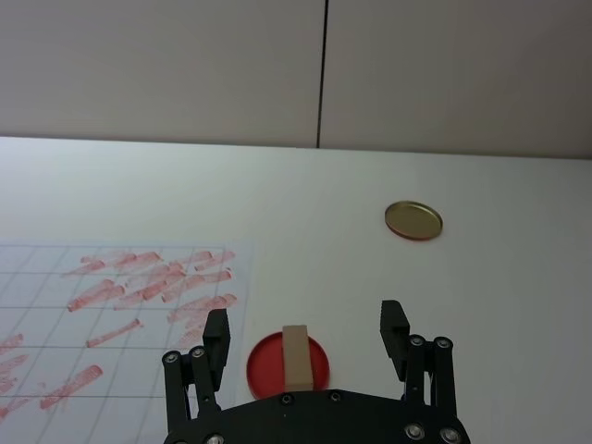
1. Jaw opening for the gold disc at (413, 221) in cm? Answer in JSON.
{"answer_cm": 6.6}
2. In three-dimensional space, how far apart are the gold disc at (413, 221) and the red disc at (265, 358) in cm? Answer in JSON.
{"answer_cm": 23.7}
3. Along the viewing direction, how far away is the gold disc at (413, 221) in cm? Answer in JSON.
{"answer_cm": 42.5}
